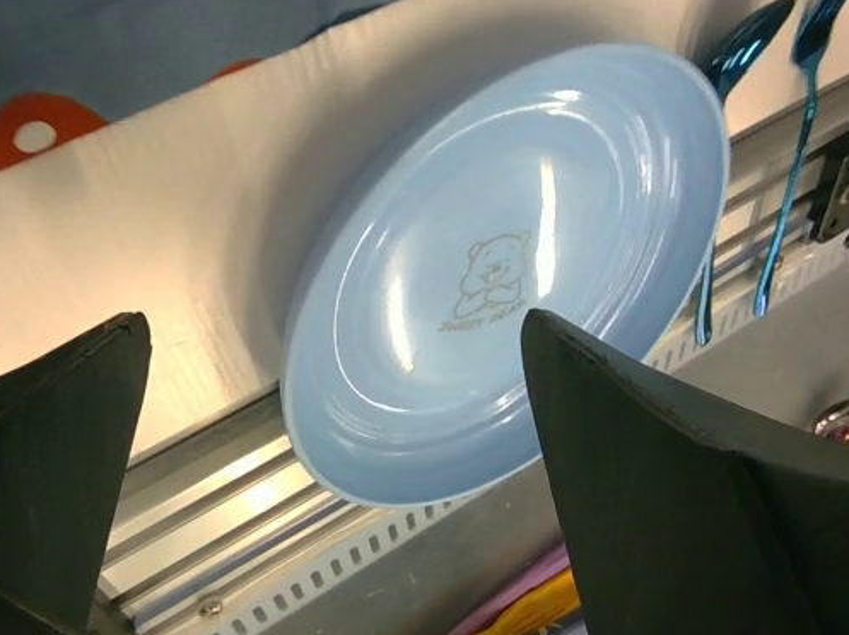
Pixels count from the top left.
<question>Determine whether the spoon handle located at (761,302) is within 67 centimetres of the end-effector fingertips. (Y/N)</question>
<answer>Y</answer>
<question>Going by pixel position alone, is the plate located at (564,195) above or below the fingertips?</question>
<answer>above</answer>
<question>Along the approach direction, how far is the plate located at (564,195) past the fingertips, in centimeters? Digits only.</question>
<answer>10.2</answer>
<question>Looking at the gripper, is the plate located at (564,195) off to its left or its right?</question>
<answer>right</answer>
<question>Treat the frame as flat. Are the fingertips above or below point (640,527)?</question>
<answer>above</answer>
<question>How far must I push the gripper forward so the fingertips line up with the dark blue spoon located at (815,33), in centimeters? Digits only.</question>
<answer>17.4</answer>
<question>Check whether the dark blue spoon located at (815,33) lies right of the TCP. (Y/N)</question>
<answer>Y</answer>
